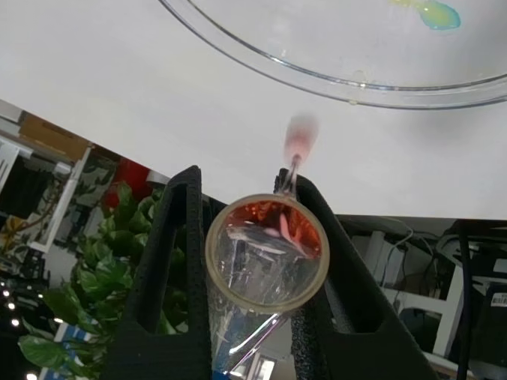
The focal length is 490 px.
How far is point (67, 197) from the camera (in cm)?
265.7
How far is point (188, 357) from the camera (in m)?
0.08
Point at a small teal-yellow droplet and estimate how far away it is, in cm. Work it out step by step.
Location: (438, 15)
Opposite edges: (420, 14), (459, 14)
Apparent size = 459 - 420 = 39 px
Real size ≈ 1.1 cm
Depth = focal length × real size / apparent size = 490 × 1.1 / 39 = 13.8 cm
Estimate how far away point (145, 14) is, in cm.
21.4
